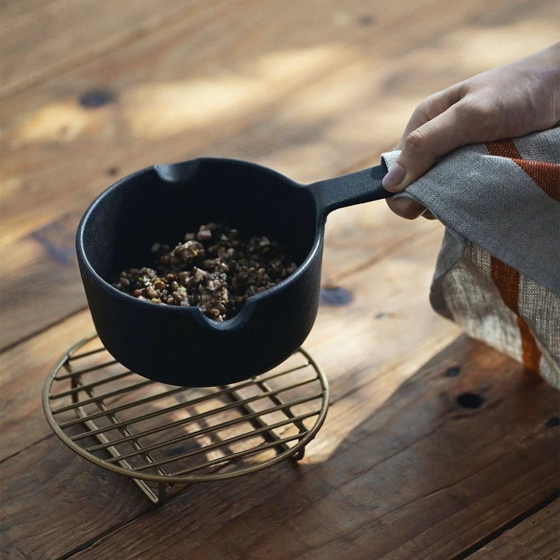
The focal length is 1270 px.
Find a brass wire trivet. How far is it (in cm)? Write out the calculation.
Location: (181, 418)
Opposite edges: (45, 414), (320, 425)
Size in the image = sqrt((320 - 45)^2 + (425 - 414)^2) = 275 px
True size: about 17.8 cm
Distance from the camera = focal length * true size / size in the image = 1270 * 17.8 / 275 = 82.2 cm
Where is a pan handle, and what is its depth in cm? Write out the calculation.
Location: (350, 190)
Opposite edges: (315, 199), (385, 175)
Size in the image = sqrt((385 - 315)^2 + (199 - 175)^2) = 74 px
True size: about 4.4 cm
Distance from the camera = focal length * true size / size in the image = 1270 * 4.4 / 74 = 75.5 cm
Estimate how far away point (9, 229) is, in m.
0.977
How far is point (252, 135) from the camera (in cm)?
106.7
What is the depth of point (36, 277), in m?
0.939
